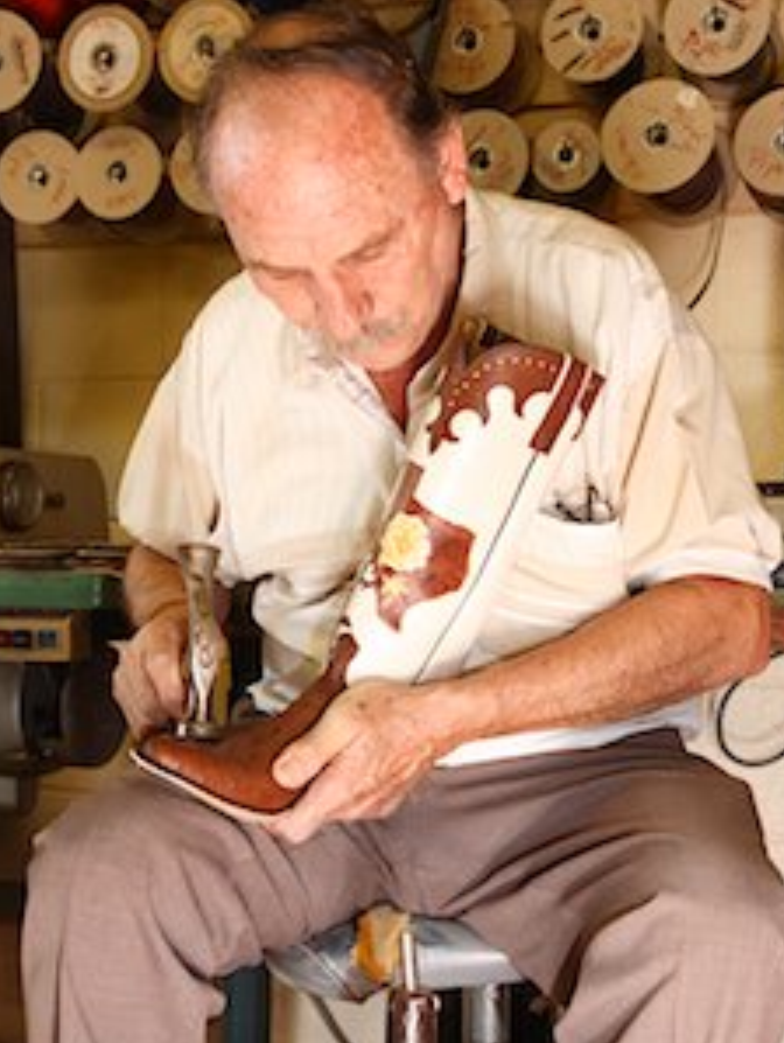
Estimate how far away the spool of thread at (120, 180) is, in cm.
234.6
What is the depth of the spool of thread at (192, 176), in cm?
231.1
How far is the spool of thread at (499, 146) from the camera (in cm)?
222.9
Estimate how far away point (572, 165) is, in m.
2.213
